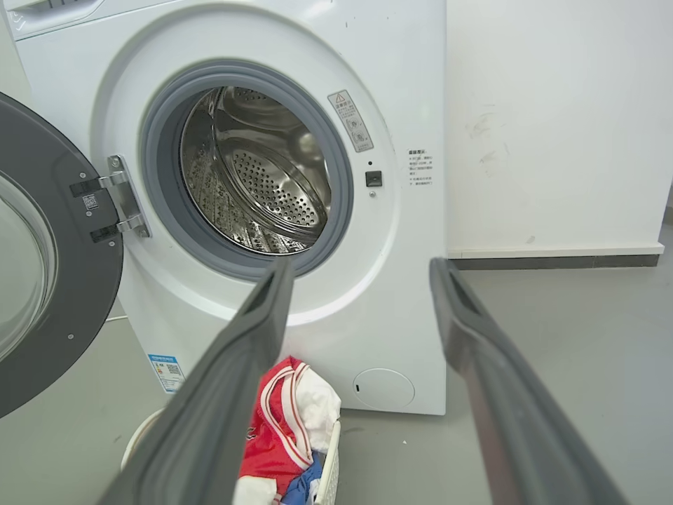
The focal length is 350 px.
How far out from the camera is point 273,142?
0.888m

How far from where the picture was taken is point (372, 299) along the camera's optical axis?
55.1cm

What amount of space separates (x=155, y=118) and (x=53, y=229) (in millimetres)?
213

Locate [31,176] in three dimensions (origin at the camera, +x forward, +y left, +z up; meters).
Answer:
(0.472, 0.408, 0.102)

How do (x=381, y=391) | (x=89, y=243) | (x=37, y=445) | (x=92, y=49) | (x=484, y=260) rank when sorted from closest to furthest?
(x=92, y=49) → (x=89, y=243) → (x=381, y=391) → (x=37, y=445) → (x=484, y=260)

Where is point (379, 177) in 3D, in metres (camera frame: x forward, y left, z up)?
(0.477, -0.060, 0.105)

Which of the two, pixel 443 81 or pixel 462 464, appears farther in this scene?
pixel 462 464

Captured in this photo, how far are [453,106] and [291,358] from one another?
2.520ft

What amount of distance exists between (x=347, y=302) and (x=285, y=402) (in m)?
0.196

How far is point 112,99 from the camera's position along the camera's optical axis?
0.522 meters

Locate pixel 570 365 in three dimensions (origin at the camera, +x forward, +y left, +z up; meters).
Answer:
(0.725, -0.513, -0.248)

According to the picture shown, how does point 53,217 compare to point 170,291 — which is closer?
point 53,217

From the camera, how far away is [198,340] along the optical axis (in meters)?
0.684

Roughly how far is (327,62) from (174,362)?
2.107 feet

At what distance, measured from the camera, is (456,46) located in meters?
0.849

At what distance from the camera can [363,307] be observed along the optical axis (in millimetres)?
561

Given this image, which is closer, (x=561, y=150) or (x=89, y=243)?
(x=89, y=243)

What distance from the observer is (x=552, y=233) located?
3.323 ft

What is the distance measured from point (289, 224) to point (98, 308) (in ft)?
1.606

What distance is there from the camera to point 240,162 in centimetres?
93.5

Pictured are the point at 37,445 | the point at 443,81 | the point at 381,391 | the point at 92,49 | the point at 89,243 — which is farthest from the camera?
the point at 37,445

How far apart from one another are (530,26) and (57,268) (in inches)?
42.85

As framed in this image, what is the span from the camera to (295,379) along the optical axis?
0.597 meters
